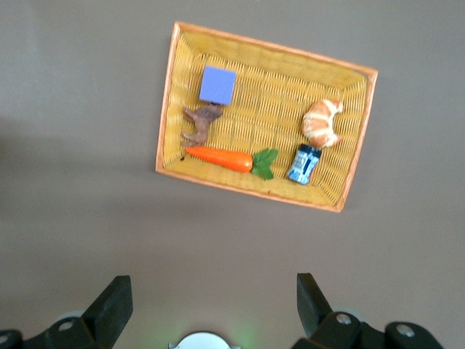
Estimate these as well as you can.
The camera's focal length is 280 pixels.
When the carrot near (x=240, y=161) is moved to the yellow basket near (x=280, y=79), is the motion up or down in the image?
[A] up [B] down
A

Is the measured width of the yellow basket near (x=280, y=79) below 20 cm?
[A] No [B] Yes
A

